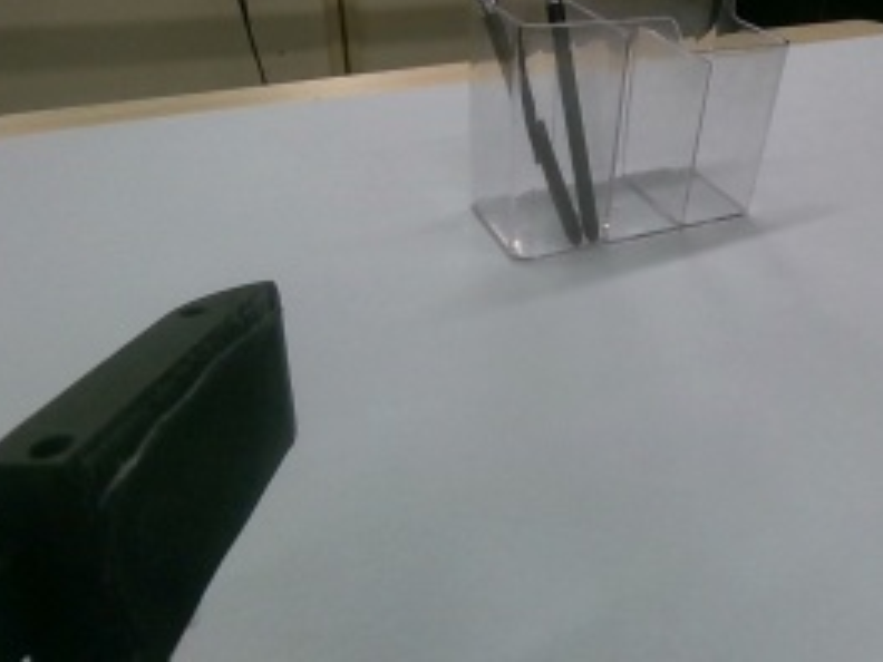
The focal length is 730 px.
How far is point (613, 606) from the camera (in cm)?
18.2
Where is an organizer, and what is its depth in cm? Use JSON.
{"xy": [620, 95], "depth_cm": 28.2}
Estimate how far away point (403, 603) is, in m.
0.179
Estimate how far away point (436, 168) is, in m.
0.377
